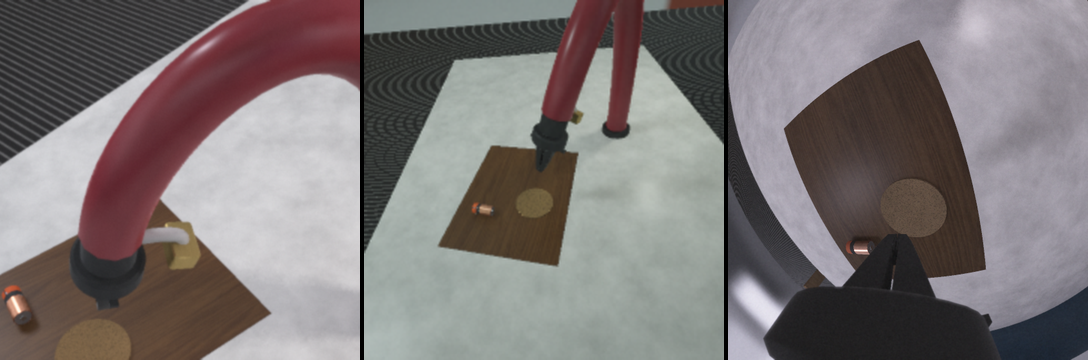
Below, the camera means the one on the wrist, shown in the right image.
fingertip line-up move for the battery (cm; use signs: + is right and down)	-7.6, 8.7
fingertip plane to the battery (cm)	11.5
